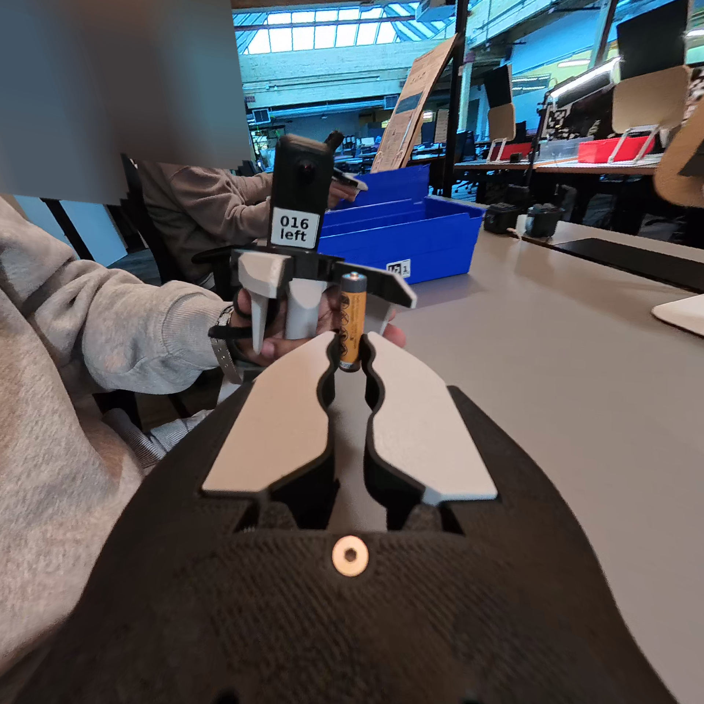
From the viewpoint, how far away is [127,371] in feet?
1.05

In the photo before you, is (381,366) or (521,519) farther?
(381,366)

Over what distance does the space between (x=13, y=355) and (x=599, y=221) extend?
257.7 cm

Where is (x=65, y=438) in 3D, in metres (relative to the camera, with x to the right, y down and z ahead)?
(-0.241, 0.073, 0.248)

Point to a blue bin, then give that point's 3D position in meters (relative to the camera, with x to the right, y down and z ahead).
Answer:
[400,236], at (0.072, -0.172, 0.439)

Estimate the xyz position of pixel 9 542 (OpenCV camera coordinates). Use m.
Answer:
(-0.221, 0.123, 0.191)

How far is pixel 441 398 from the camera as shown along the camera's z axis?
91 millimetres

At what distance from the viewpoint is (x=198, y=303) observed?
0.29 m

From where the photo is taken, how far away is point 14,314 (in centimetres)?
26.5

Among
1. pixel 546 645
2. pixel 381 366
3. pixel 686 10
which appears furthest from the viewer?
pixel 686 10

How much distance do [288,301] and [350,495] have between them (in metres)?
0.15

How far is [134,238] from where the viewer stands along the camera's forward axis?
4368 mm

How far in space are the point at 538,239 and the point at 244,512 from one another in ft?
2.52

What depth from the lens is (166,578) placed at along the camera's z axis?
1.86 inches

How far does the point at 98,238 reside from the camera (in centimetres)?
367.1

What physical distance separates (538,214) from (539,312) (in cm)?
36.1

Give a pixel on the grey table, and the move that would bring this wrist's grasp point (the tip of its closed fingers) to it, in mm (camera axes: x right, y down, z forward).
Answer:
[552, 380], offset (191, 34, 135)

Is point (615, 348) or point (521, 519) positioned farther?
point (615, 348)

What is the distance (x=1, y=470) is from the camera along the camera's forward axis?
0.686 feet
